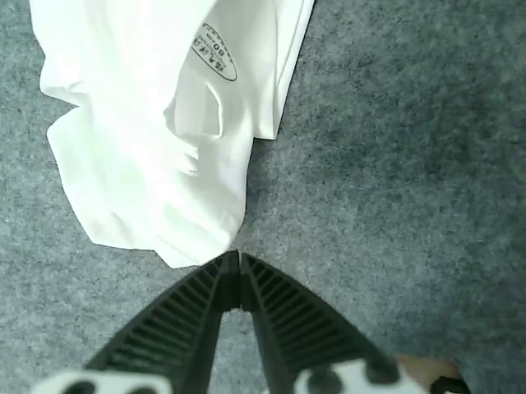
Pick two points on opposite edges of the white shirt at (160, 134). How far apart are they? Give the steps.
Real span ≈ 10.5 cm
Edge pixels: (47, 134), (276, 134)
Apparent span = 276 − 47 = 229 px
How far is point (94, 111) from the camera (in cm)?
16.5
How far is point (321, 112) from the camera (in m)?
0.194
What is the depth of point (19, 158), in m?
0.219
